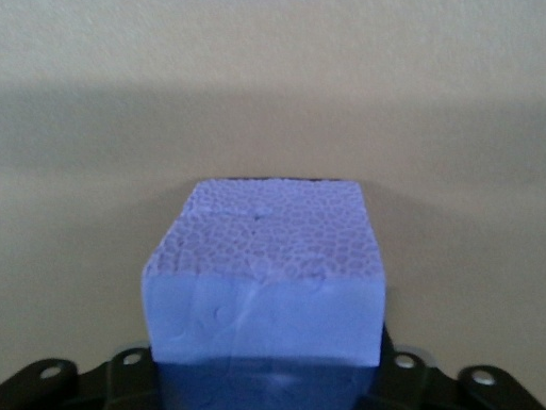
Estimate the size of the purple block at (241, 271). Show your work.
Actual size ≈ 5.8 cm
Edge pixels: (145, 270), (383, 273)
Size in the image = √((383 - 145)² + (273 - 270)²) = 238 px
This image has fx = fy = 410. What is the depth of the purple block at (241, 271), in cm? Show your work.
Depth = focal length · actual size / size in the image = 410 · 5.8 / 238 = 10.0 cm
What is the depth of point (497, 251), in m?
0.16
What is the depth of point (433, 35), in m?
0.14
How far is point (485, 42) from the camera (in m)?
0.14
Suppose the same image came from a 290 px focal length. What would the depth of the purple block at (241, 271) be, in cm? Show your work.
Depth = focal length · actual size / size in the image = 290 · 5.8 / 238 = 7.1 cm
